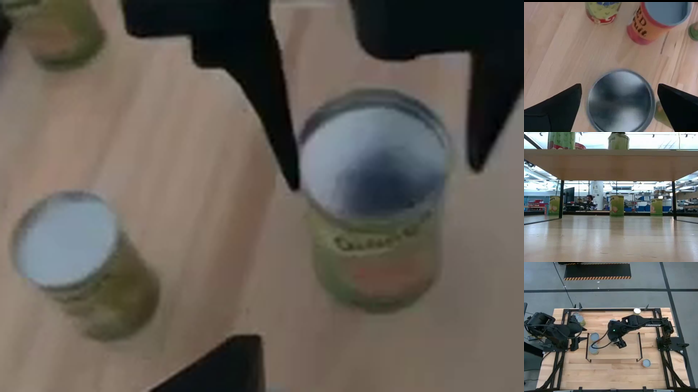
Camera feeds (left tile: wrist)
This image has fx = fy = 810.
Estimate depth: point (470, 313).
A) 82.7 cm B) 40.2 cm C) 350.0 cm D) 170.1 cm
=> B
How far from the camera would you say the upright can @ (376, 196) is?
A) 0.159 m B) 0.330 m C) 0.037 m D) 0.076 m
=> B
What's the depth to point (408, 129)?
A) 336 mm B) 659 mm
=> A
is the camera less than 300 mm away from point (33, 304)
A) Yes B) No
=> B
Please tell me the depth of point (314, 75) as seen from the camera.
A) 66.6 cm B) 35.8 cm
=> A
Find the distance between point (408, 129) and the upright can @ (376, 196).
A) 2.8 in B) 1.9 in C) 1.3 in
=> C
